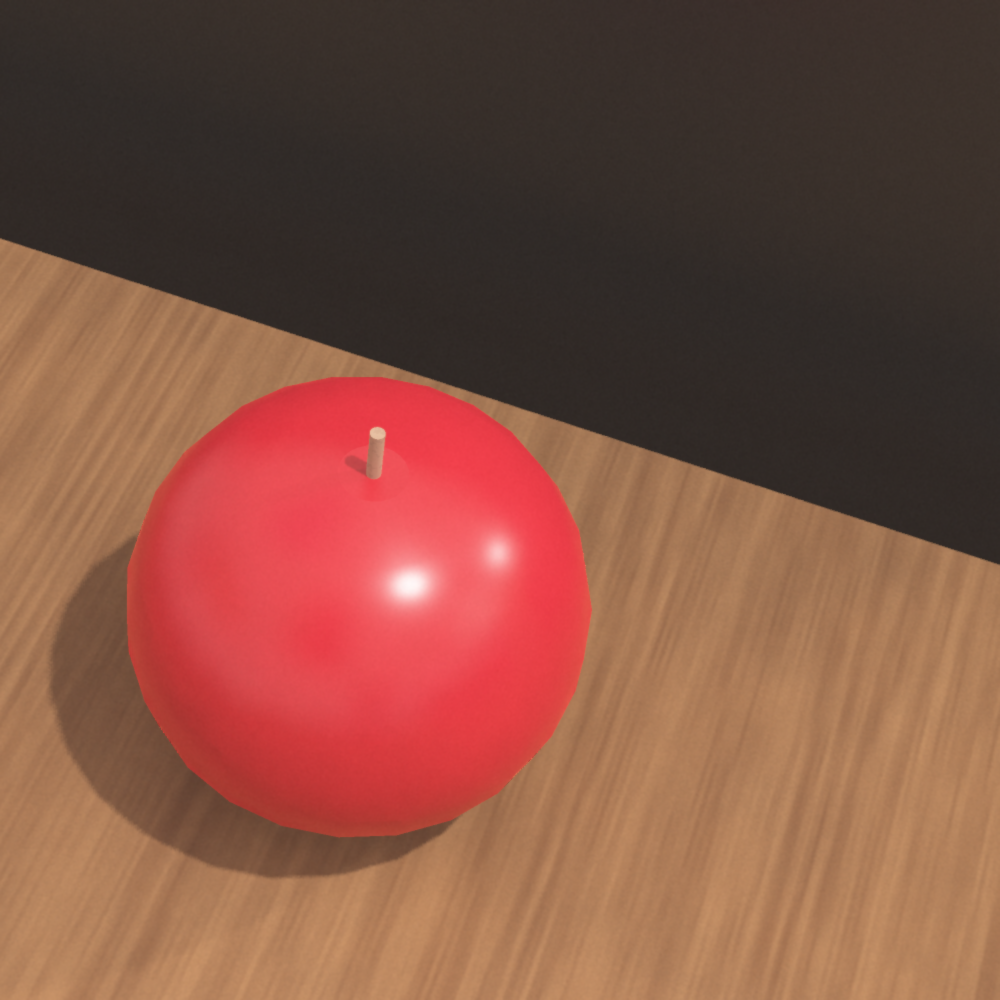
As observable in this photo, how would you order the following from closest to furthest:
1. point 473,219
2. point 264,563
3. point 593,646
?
point 264,563 → point 593,646 → point 473,219

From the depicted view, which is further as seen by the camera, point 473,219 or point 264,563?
point 473,219

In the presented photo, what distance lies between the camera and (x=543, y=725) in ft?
1.190

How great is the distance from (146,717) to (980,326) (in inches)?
7.54

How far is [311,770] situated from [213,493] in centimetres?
4.8

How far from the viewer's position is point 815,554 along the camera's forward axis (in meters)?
0.444

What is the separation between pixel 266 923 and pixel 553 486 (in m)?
0.092

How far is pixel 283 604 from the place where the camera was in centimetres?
33.9

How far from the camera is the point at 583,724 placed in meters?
0.412

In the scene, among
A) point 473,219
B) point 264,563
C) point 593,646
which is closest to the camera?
point 264,563

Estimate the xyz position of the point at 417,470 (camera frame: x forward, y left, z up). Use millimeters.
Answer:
(350, 13, 5)

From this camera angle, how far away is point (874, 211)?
43.9 cm

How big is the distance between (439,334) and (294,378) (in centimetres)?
6.0

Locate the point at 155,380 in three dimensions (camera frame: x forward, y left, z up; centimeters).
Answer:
(45.3, 7.3, 2.5)

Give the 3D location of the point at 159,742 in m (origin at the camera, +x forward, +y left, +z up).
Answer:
(0.399, 0.063, -0.045)

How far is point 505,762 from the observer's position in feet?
1.179

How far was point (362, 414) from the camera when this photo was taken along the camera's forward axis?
358mm

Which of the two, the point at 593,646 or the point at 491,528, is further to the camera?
the point at 593,646

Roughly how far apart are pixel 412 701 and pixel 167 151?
0.650ft

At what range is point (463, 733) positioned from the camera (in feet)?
1.138

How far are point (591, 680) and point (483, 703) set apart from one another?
74 millimetres

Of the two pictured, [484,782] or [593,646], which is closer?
[484,782]

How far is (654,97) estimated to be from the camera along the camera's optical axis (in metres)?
0.435
